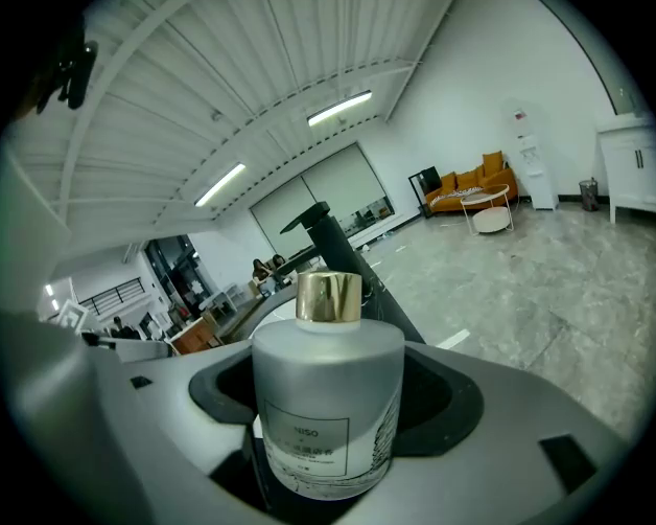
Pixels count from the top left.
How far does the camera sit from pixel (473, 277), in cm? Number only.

111.6

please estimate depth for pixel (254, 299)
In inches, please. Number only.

177.0

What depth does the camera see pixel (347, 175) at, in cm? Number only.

393.6

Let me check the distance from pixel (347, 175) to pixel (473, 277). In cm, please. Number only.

384.4

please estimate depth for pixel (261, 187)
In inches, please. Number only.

156.1

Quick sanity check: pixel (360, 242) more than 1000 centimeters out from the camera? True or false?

False.

